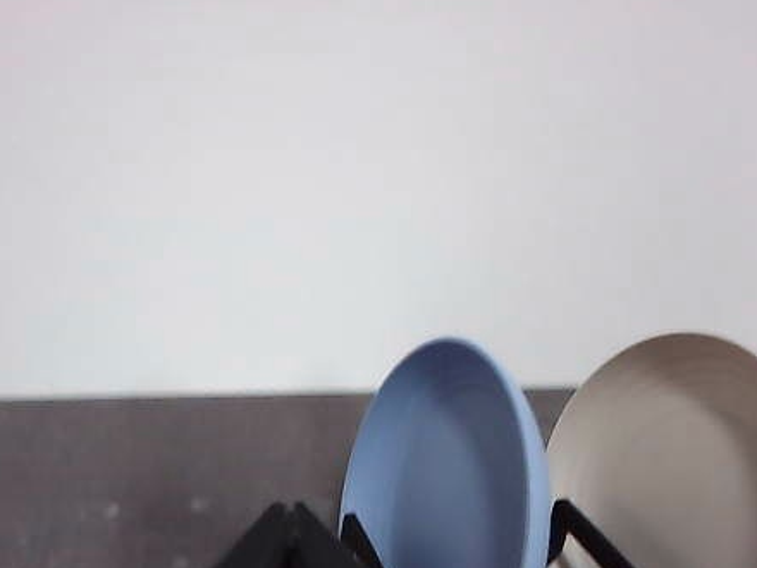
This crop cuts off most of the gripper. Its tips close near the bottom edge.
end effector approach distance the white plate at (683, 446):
324 mm
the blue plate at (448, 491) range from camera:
438 mm
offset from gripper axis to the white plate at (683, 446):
right 239 mm and down 138 mm
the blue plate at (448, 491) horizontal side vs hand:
right
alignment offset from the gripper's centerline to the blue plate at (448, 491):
right 90 mm and down 146 mm
